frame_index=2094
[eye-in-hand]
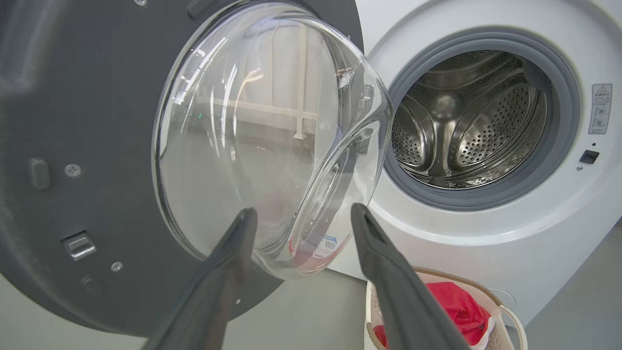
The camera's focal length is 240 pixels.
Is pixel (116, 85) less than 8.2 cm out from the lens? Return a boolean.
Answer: false
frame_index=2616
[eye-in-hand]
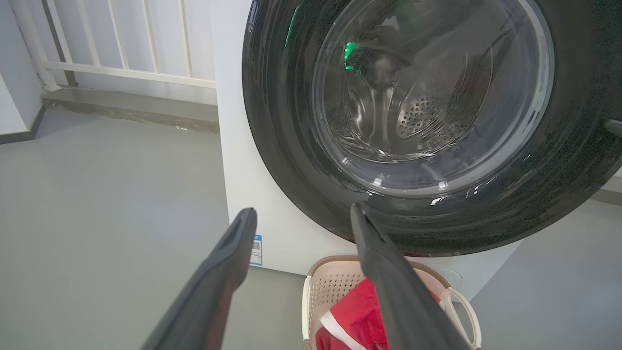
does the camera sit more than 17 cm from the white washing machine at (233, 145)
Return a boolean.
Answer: true
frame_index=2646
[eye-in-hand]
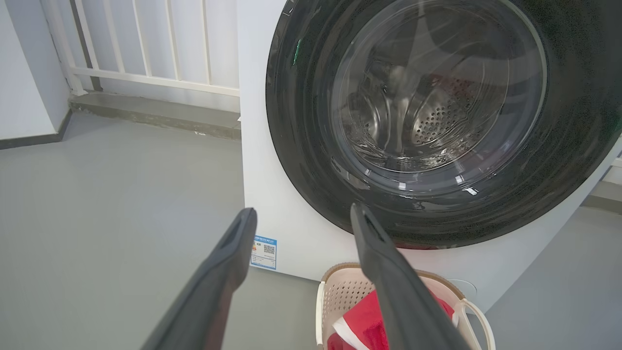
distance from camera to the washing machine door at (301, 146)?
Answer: about 37.2 cm
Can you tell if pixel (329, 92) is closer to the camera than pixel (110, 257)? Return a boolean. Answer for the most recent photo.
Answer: true
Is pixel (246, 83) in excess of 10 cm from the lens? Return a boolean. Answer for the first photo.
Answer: true
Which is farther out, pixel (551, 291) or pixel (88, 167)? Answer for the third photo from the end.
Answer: pixel (551, 291)
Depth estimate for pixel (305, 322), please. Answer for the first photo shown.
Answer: about 52.6 cm
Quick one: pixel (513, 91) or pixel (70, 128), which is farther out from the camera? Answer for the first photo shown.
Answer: pixel (513, 91)
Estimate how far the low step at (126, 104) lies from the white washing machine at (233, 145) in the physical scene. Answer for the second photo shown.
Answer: about 108.6 cm
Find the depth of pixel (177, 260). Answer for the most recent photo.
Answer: about 57.5 cm
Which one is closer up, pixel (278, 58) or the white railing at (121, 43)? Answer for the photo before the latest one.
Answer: pixel (278, 58)
